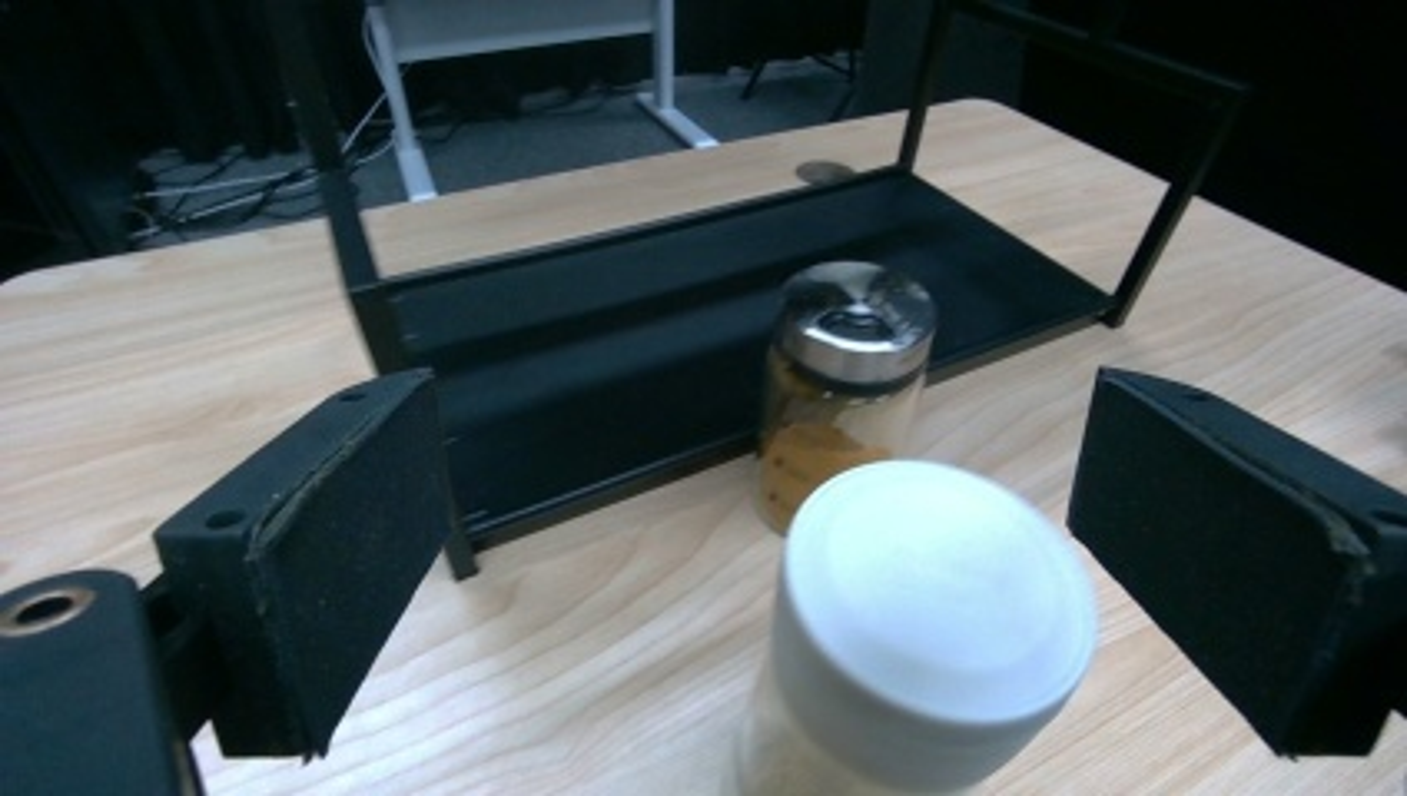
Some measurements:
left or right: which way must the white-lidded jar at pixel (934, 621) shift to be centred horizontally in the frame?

left

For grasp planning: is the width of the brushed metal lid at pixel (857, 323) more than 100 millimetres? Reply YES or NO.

NO

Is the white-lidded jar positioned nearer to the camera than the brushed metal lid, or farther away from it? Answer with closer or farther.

closer

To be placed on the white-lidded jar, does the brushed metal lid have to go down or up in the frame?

down

